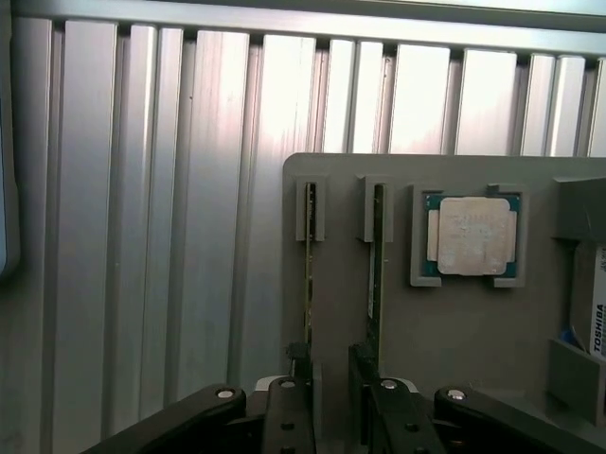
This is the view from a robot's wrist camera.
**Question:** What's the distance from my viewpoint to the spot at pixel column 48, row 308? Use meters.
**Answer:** 0.232 meters

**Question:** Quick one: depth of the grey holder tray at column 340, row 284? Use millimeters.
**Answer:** 220 millimeters

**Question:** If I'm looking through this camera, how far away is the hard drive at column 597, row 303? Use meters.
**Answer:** 0.192 meters

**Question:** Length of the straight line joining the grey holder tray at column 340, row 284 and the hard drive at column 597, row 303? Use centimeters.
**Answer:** 13.5 centimeters

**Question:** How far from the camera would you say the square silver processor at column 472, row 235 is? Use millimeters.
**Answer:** 205 millimeters

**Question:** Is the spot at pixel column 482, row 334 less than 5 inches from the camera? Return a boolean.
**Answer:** false

